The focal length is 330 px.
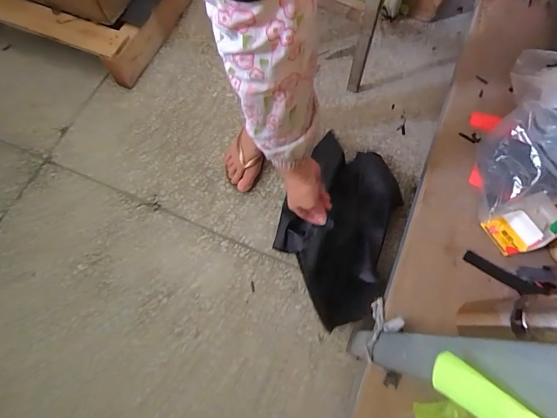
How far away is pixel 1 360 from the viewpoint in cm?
59.5

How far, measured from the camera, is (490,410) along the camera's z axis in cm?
21.8

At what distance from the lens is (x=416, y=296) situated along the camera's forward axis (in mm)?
520

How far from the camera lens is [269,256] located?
0.729m

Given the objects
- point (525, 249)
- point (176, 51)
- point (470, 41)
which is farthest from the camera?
point (176, 51)

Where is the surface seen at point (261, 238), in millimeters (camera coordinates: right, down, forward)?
(-40, 67, 743)

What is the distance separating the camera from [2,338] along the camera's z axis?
23.86 inches

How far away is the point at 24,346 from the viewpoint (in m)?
0.620

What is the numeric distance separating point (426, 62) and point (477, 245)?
0.598 meters

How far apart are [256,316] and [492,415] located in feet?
1.674

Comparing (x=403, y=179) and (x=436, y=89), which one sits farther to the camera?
(x=436, y=89)

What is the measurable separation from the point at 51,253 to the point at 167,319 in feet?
0.910

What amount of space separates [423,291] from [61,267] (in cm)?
70.6

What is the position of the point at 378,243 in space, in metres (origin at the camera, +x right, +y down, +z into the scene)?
(0.211, 0.073, 0.685)

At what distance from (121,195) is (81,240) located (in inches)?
5.05

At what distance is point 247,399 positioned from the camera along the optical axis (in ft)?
2.031

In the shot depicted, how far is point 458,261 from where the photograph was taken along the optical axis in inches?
21.82

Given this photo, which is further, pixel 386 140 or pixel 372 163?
pixel 386 140

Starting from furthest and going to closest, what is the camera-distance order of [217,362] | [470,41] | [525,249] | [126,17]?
[126,17] > [470,41] > [217,362] > [525,249]

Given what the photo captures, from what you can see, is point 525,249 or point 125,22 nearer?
point 525,249

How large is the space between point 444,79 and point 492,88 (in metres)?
0.266

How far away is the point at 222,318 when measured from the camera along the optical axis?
0.683 metres

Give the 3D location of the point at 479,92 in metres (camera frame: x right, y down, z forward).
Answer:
(0.408, -0.237, 0.660)
